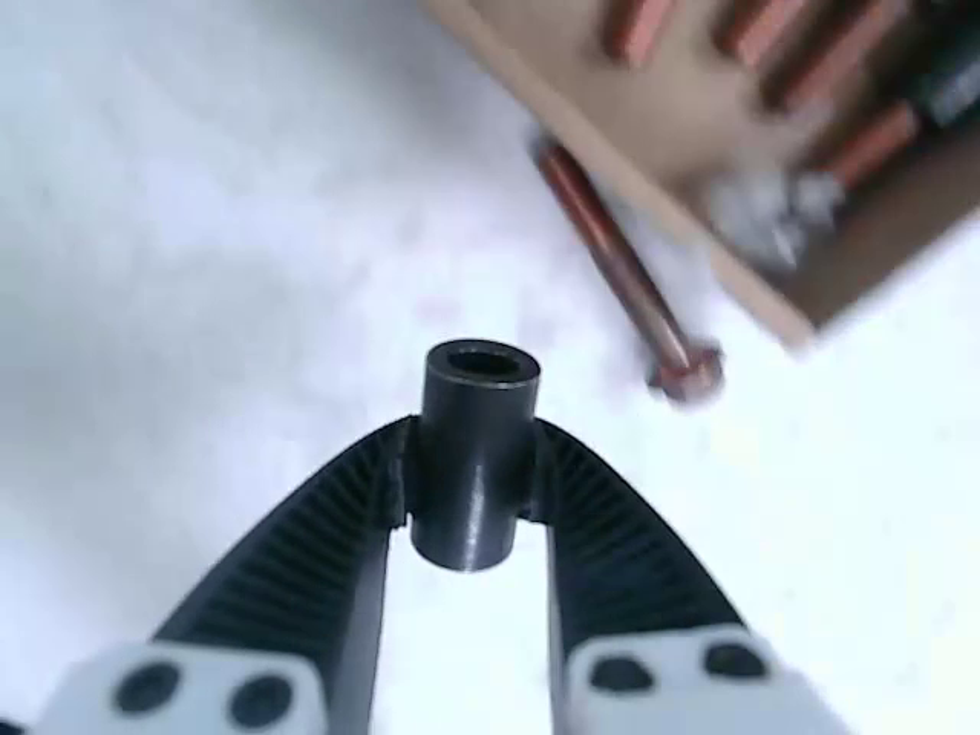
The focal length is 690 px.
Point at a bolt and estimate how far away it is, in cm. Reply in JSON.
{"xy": [689, 375], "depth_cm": 17.2}
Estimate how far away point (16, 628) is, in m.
0.21
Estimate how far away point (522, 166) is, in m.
0.16
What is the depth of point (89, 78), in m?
0.16
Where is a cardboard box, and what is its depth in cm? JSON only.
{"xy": [662, 126], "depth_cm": 16.0}
